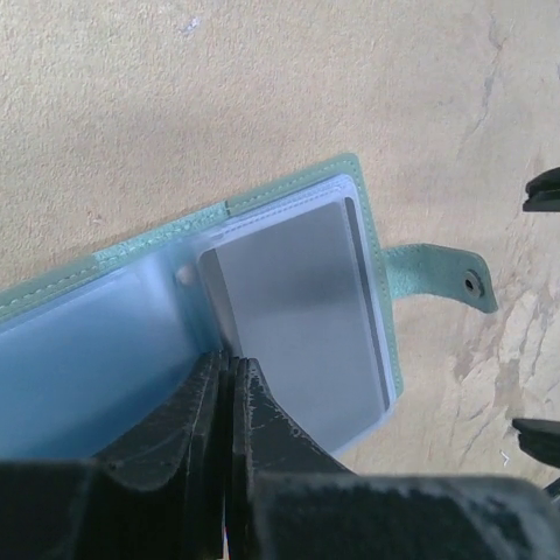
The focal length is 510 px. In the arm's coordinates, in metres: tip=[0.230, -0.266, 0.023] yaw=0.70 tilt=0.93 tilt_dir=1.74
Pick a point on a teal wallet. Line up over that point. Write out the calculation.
Teal wallet: pixel (28, 376)
Where the gripper would land: (206, 356)
Gap right in the image ≈ -0.054 m
Gap up in the image ≈ 0.003 m
Image right, in the arm's axes = (cos(yaw), sin(yaw)) = (cos(0.70), sin(0.70)) = (0.765, 0.644)
Image up, in the arm's axes = (-sin(yaw), cos(yaw)) = (-0.644, 0.765)
Move = gap right * image right + gap up * image up = -0.054 * (0.765, 0.644) + 0.003 * (-0.644, 0.765) = (-0.043, -0.032) m
Target = tip + move = (0.230, -0.266) + (-0.043, -0.032) = (0.187, -0.298) m
Length of the move = sqrt((-0.043)^2 + (-0.032)^2) = 0.054 m
Lined up before moving (within 0.02 m)? 0.054 >= 0.02, so no
